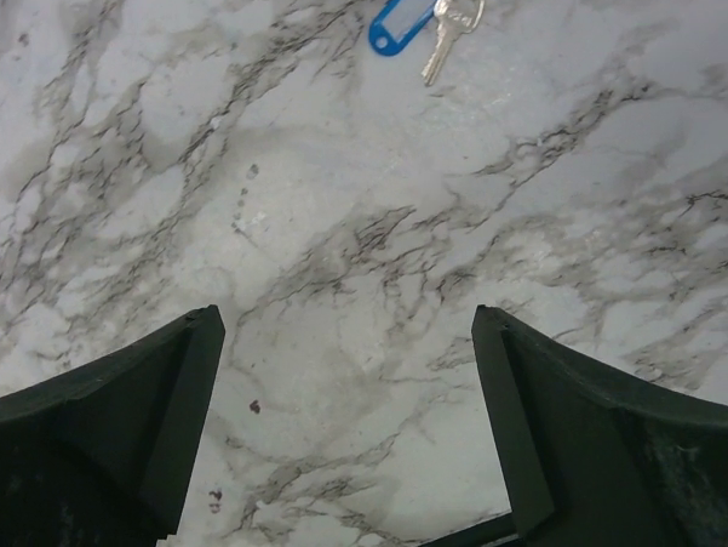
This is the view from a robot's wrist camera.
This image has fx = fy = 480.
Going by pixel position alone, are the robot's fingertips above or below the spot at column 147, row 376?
above

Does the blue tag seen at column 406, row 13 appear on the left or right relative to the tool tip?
right

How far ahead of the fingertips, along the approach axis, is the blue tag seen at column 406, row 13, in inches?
7.4

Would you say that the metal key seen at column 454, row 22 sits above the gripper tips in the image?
yes

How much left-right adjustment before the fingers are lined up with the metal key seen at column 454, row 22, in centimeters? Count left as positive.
-5.7

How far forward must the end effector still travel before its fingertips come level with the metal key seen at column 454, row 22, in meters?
0.184

